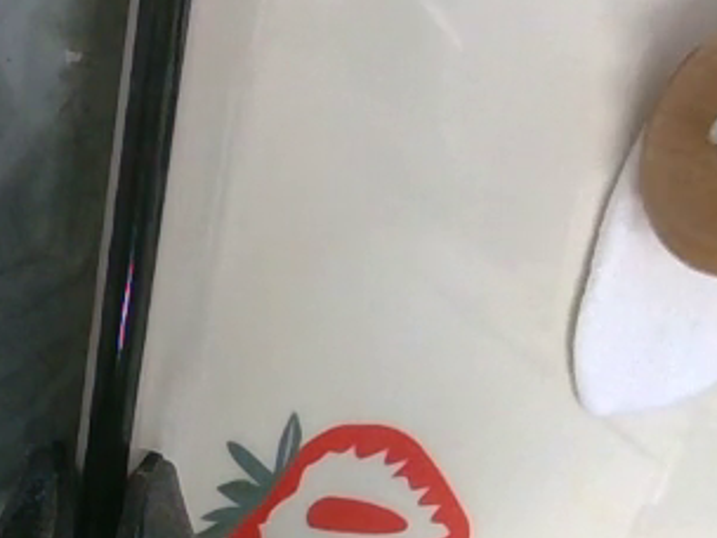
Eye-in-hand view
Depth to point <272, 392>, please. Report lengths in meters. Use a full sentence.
Looking through the camera, point <272, 392> is about 0.162 meters away.
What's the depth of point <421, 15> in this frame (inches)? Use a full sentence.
Point <421, 15> sits 6.0 inches from the camera.
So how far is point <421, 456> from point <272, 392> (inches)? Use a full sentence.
A straight line from point <421, 456> to point <272, 392> would be 1.6 inches long.
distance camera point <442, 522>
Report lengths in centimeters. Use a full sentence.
From where the picture was taken, point <442, 522> is about 20.2 centimeters away.
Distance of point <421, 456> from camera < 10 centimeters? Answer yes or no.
no
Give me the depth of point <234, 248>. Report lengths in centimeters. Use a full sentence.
From the lens, point <234, 248> is about 14.7 centimeters away.
